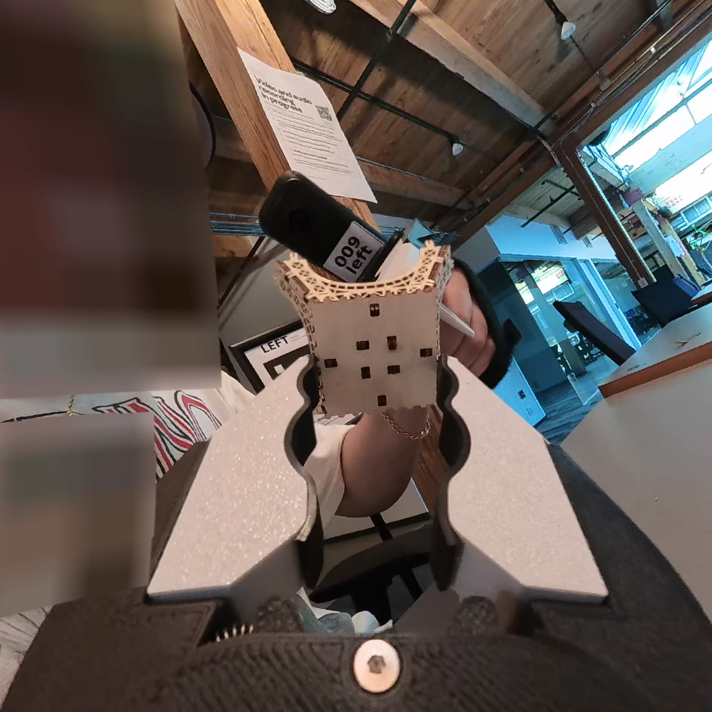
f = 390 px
* **the point at (327,71) z distance from camera:** 3.14 meters
* **the point at (418,522) or the point at (437,560) in front:** the point at (437,560)
* **sensor-to-point at (360,265) distance:** 0.30 meters
